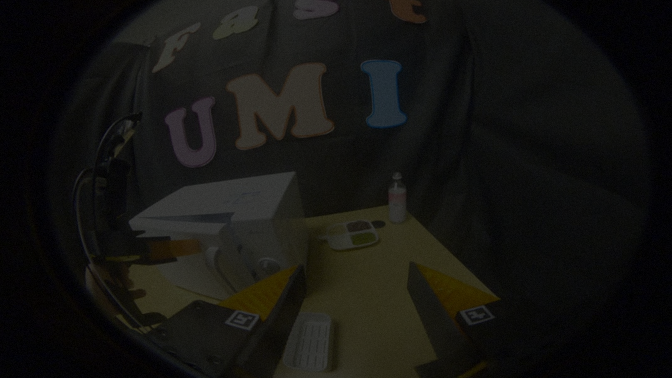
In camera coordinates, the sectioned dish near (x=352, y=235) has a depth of 60 cm.
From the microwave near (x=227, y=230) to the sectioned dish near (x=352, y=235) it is 39 cm.
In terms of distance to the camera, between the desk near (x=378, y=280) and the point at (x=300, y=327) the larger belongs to the desk near (x=378, y=280).
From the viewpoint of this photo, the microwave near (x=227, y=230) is 29 cm away.
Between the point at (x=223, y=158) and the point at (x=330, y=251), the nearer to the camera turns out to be the point at (x=330, y=251).
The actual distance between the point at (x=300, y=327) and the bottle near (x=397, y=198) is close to 49 cm.
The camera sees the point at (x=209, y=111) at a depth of 58 cm.
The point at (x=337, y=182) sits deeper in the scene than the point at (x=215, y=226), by 47 cm.
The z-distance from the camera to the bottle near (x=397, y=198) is 61 cm.
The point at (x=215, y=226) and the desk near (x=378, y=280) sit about 36 cm from each other.
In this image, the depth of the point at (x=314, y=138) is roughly 67 cm.
